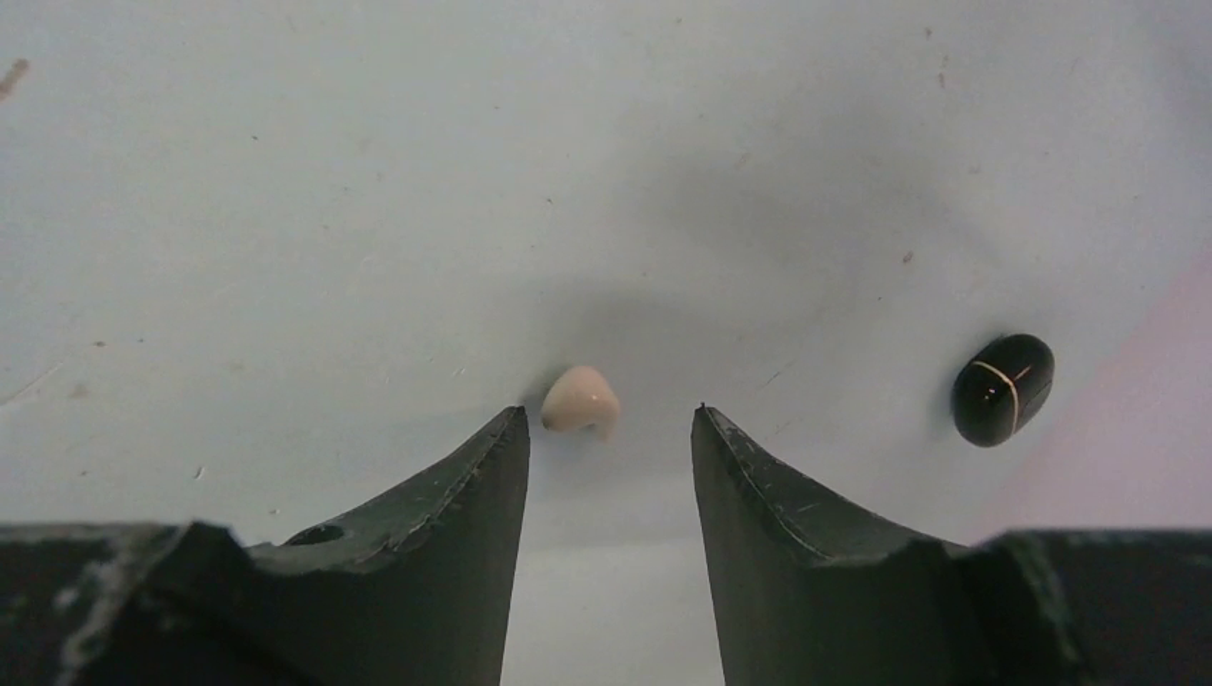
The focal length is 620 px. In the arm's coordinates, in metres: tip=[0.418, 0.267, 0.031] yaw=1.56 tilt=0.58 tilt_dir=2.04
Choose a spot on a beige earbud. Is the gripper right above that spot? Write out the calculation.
Beige earbud: pixel (582, 400)
Going straight down, the gripper lands at: (590, 394)
Error right in the image: about -0.002 m
Error up in the image: about -0.001 m
Image right, in the arm's axes = (cos(yaw), sin(yaw)) = (cos(1.56), sin(1.56)) = (0.011, 1.000)
Image up, in the arm's axes = (-sin(yaw), cos(yaw)) = (-1.000, 0.011)
Move = error right * image right + error up * image up = -0.002 * (0.011, 1.000) + (-0.001) * (-1.000, 0.011) = (0.001, -0.002) m
Goal = tip + move = (0.418, 0.267) + (0.001, -0.002) = (0.419, 0.265) m
Distance to move = sqrt(0.001^2 + (-0.002)^2) = 0.002 m
Lined up (within 0.02 m)? 0.002 < 0.02, so yes
